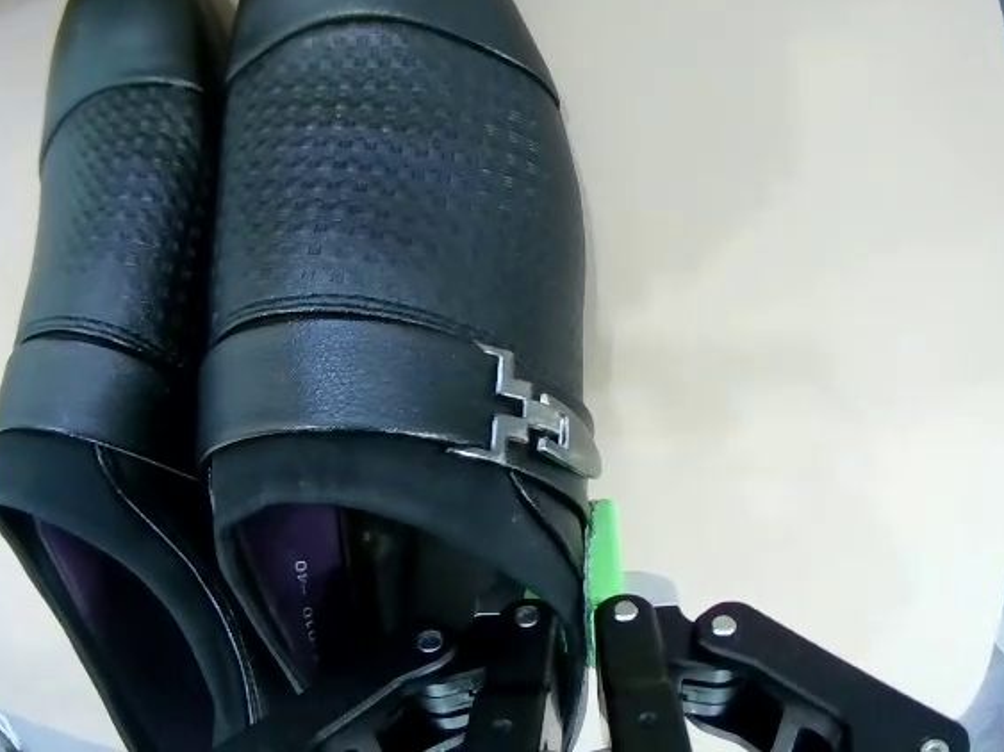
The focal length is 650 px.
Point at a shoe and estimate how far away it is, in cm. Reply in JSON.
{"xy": [396, 293], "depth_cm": 11.9}
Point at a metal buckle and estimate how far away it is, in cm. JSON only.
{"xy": [564, 439], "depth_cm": 11.9}
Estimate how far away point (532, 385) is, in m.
0.118
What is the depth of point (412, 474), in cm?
9.9
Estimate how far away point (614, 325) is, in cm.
19.1
